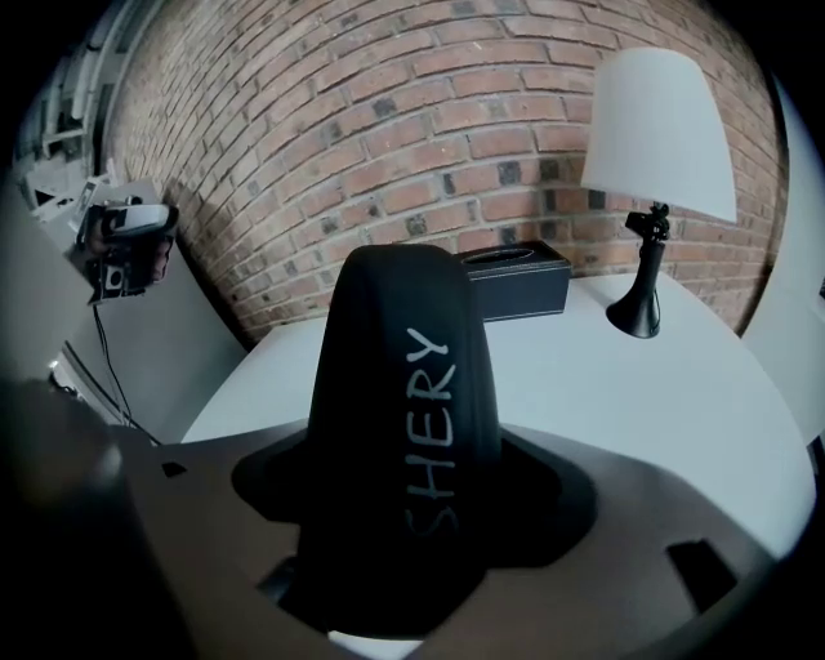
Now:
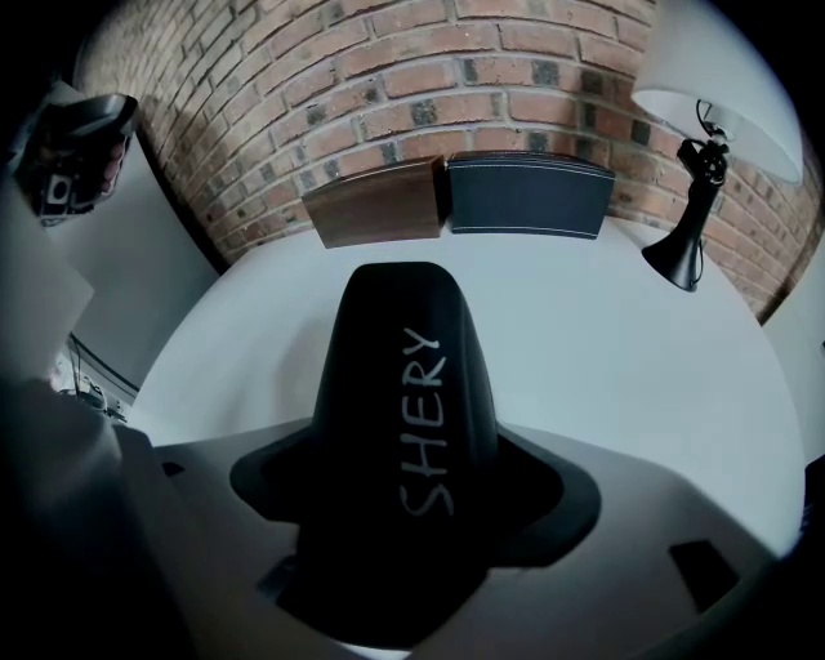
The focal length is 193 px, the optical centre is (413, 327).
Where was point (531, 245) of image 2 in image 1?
[508, 330]
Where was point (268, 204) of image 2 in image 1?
[292, 293]
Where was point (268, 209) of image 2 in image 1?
[292, 297]
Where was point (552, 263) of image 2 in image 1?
[524, 345]
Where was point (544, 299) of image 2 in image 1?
[517, 379]
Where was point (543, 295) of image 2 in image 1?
[516, 376]
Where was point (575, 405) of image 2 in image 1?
hidden
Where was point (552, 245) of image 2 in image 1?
[525, 327]
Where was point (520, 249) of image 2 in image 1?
[499, 335]
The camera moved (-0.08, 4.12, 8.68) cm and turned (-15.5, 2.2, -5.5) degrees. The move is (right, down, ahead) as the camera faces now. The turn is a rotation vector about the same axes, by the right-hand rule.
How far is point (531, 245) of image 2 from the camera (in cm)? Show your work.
Match in image 1: (508, 330)
Lens distortion: too large to triangulate
Depth by eye ≈ 21.2 cm
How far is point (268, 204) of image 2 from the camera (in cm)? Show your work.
Match in image 1: (292, 293)
Lens distortion: too large to triangulate
Depth by eye ≈ 38.3 cm
